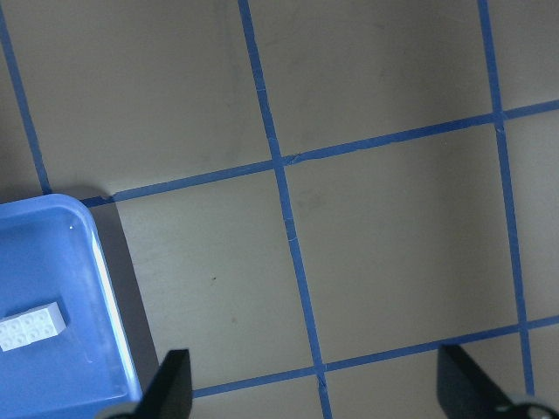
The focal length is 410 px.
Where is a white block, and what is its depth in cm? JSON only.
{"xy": [39, 323], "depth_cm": 42.7}
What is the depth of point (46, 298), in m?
0.443
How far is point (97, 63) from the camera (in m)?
0.409
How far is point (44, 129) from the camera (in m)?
0.417
